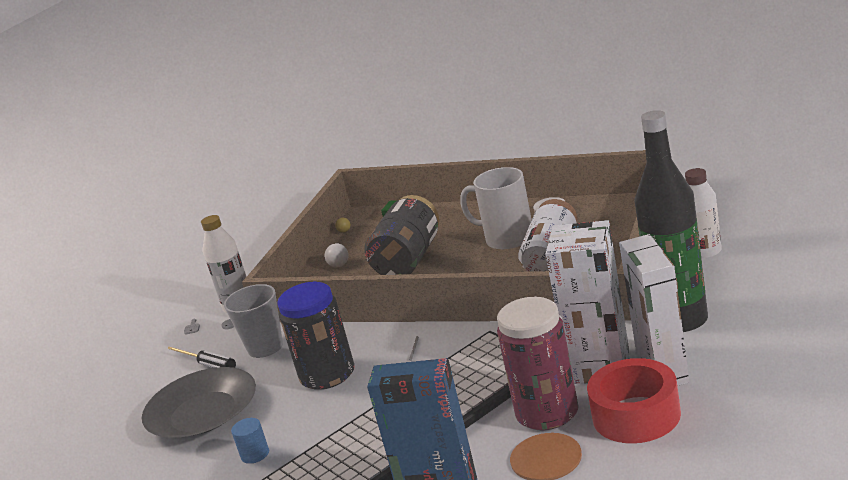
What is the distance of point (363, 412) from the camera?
1.535 m

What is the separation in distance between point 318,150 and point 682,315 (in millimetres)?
1099

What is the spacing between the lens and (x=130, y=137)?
2.770 meters

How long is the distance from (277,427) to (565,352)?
1.370 ft

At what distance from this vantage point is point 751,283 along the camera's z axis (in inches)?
63.51

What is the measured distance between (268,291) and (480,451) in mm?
477

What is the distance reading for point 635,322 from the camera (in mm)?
1471

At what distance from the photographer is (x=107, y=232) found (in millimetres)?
2275

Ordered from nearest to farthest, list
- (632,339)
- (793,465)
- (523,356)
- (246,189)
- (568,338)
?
(793,465)
(523,356)
(568,338)
(632,339)
(246,189)

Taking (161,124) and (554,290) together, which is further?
(161,124)

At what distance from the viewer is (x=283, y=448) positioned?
1.501 metres

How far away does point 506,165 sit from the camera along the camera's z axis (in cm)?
198.3

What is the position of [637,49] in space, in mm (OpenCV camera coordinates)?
(475, -424, 2560)

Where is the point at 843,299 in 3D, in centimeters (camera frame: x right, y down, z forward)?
(55.8, 7.9, 153.1)

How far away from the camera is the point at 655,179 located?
1461 millimetres

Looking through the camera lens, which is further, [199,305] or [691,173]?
[199,305]

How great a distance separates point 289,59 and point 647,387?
1.882m

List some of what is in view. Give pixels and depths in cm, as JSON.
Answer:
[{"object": "bottle", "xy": [222, 259], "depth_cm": 181.9}]
